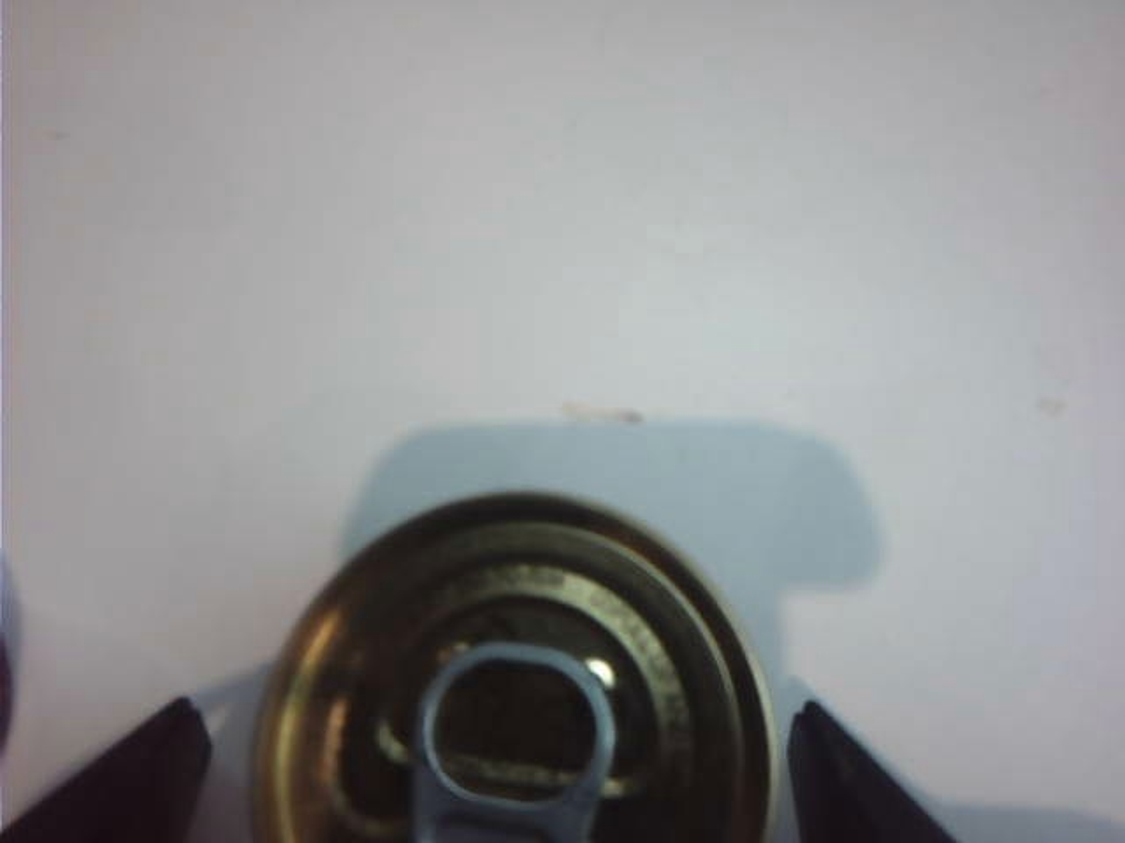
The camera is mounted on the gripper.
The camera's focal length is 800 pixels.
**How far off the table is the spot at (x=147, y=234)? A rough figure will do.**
Roughly 0 centimetres

